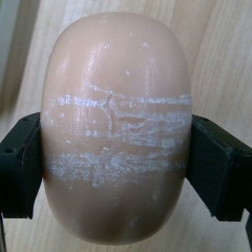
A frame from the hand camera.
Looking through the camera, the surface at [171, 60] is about 7.7 centimetres away.
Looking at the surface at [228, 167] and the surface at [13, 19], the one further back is the surface at [13, 19].
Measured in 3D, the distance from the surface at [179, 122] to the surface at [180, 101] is 0.7 centimetres.
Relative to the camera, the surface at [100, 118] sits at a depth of 7.0 centimetres.
